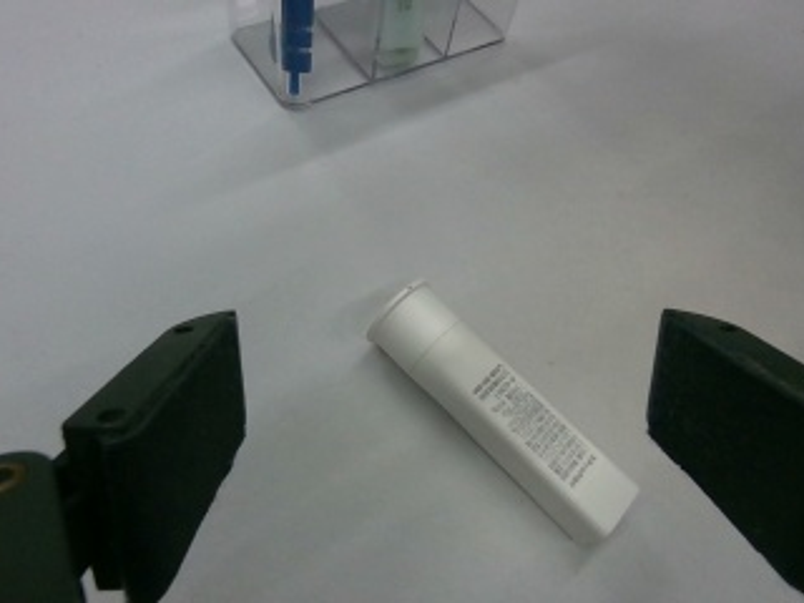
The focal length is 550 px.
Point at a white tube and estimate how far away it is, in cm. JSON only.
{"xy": [536, 445], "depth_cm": 15.2}
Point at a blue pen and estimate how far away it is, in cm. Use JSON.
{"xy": [300, 41], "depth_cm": 20.6}
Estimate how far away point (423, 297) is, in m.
0.167
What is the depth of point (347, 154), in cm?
22.4
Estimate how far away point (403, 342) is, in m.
0.163
